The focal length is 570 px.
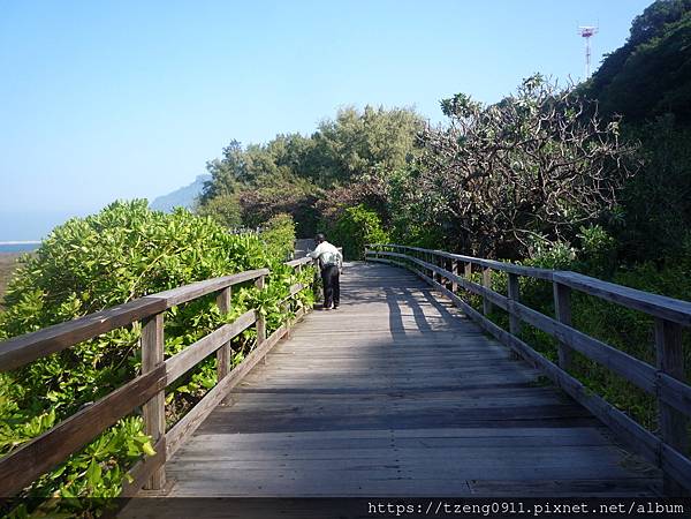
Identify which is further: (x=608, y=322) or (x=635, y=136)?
(x=635, y=136)

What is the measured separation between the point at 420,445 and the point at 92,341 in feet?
8.77

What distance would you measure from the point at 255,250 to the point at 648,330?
5.04 metres

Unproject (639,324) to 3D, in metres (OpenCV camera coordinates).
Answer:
(3.76, 0.83, 7.22)

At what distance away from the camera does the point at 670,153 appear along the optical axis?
12.5 meters

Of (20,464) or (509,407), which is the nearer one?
(20,464)

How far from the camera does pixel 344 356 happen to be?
6.32 meters

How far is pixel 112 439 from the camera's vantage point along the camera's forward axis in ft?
8.74

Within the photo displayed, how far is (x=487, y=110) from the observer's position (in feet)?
40.9

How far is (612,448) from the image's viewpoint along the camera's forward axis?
3344 millimetres

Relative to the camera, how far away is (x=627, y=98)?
25562 mm

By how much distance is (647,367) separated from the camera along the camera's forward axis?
288 cm

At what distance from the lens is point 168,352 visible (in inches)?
176

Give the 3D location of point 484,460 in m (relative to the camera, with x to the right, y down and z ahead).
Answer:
(0.80, 1.15, 3.24)

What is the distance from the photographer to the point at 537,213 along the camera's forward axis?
1253 centimetres

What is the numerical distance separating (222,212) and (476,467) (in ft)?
147

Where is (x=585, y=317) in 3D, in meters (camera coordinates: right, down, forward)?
(3.21, 0.78, 7.55)

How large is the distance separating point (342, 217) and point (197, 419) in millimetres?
31051

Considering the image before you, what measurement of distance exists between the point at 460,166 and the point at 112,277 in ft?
29.8

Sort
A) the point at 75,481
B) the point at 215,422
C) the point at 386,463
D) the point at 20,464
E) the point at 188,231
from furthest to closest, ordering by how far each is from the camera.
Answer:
1. the point at 188,231
2. the point at 215,422
3. the point at 386,463
4. the point at 75,481
5. the point at 20,464

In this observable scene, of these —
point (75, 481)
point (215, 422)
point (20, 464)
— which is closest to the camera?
point (20, 464)

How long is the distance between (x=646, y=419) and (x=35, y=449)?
3604 millimetres

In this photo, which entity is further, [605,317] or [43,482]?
[605,317]
